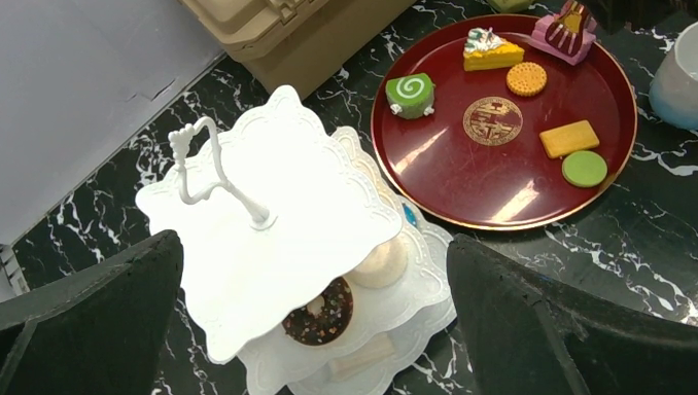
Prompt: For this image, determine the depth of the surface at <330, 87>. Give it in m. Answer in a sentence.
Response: As far as I can tell, the surface at <330, 87> is 0.651 m from the camera.

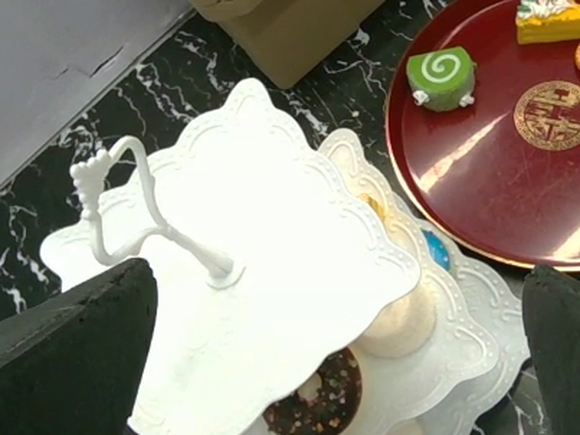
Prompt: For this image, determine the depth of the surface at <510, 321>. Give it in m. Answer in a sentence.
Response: As far as I can tell, the surface at <510, 321> is 0.483 m from the camera.

